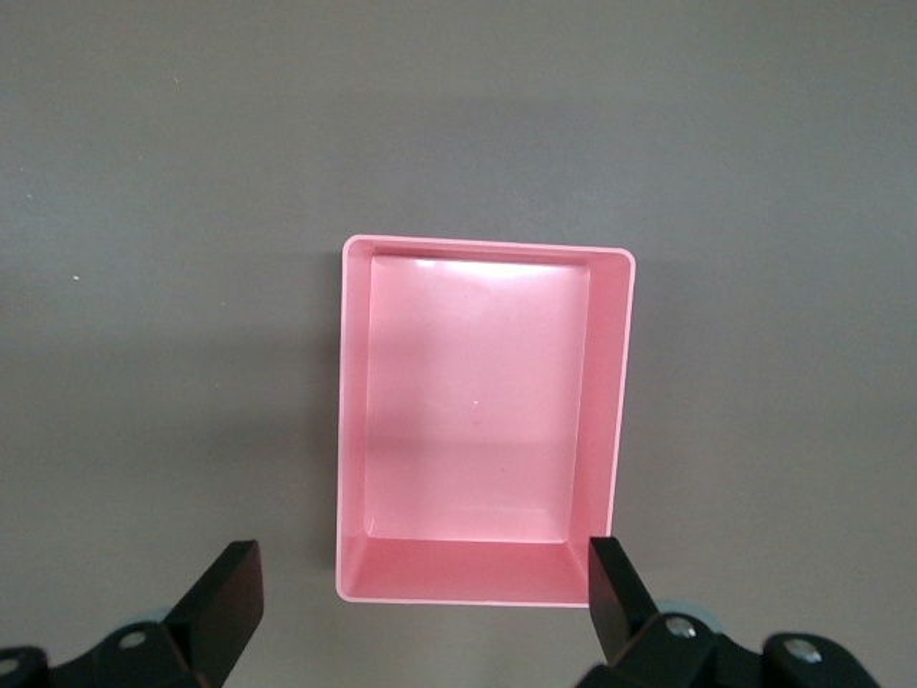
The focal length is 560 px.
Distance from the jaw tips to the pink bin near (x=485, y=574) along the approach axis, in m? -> approx. 0.349 metres
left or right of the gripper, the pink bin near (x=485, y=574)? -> right
